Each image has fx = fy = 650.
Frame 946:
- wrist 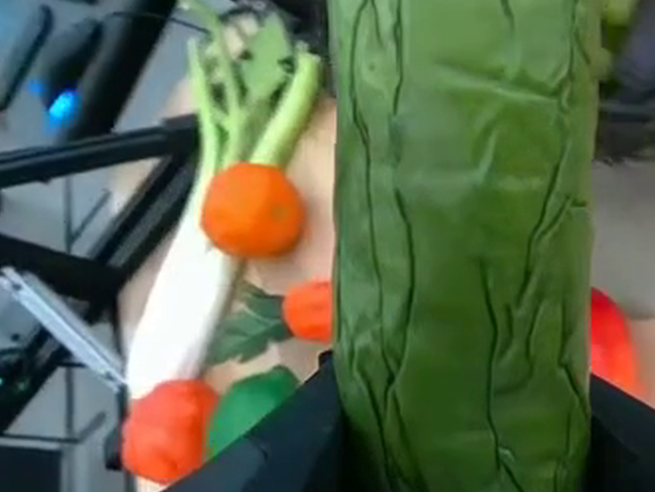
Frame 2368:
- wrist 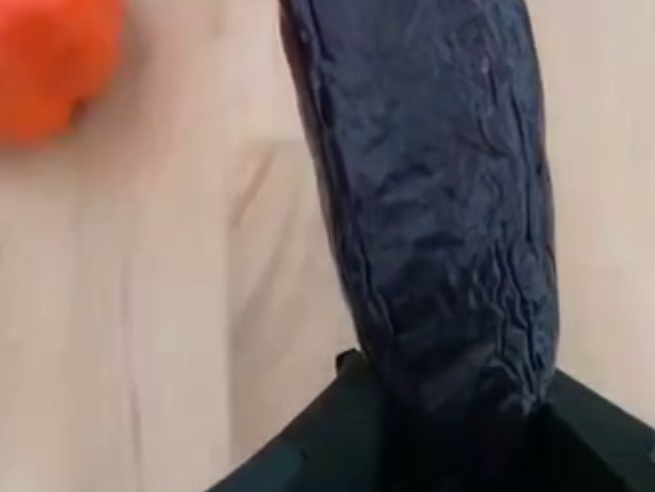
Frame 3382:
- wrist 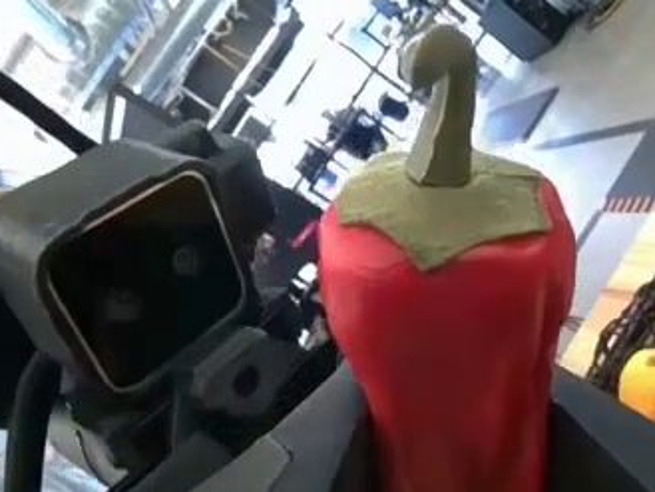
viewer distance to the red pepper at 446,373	0.078 meters
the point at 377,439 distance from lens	0.086 meters
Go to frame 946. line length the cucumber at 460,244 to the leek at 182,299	0.466 meters
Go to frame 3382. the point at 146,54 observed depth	5.010 meters
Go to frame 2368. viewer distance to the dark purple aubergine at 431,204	0.081 meters
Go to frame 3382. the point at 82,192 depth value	0.152 meters
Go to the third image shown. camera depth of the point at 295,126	5.226 meters
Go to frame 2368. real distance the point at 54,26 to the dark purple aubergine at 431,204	0.129 meters
